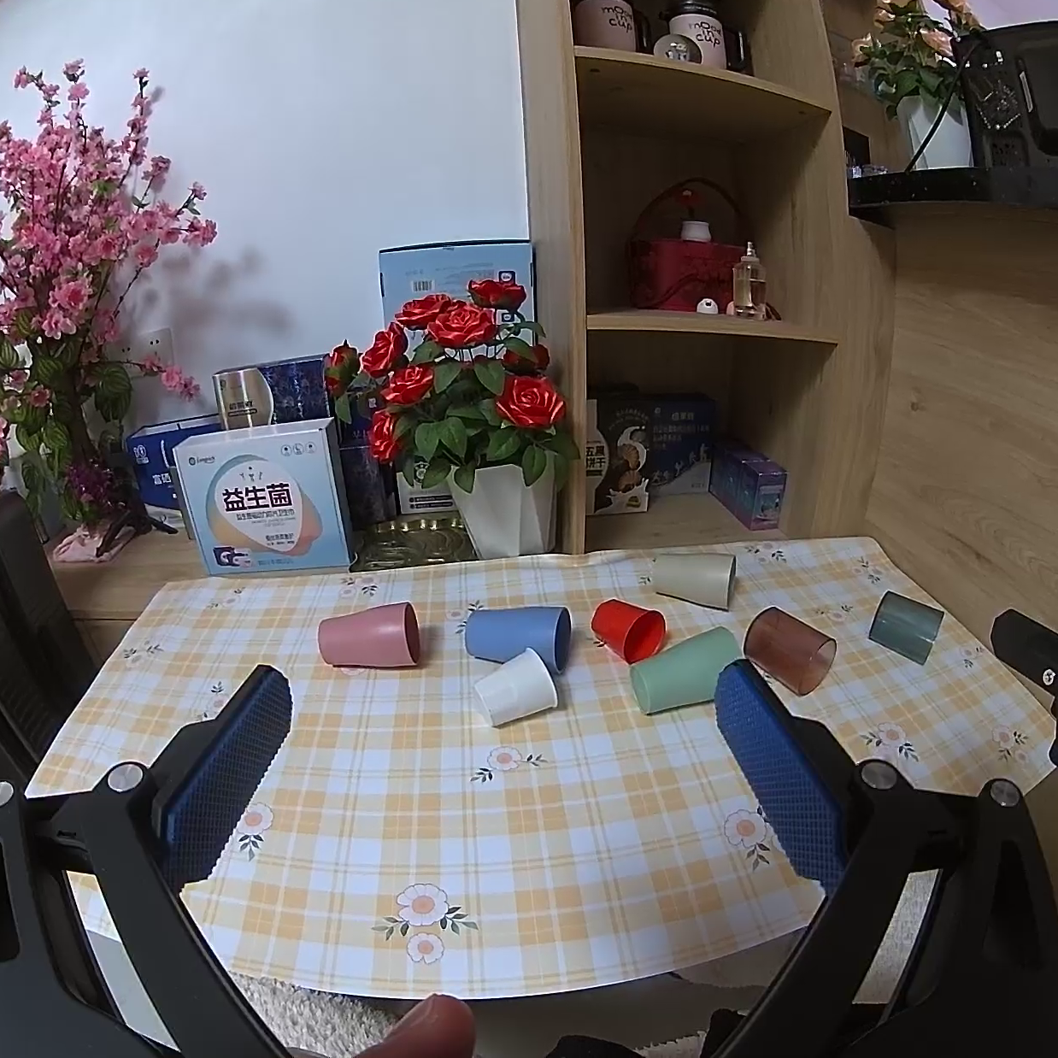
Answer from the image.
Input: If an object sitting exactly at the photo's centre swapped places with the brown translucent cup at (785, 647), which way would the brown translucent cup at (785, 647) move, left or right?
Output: left
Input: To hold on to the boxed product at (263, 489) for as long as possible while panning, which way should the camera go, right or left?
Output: left
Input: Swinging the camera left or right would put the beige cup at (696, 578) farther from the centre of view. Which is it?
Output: left
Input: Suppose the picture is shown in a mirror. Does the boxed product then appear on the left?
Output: no
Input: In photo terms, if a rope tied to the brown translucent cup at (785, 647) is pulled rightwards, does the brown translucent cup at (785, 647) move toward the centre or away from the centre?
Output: away from the centre
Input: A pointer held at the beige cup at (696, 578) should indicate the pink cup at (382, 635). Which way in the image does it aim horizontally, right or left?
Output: left
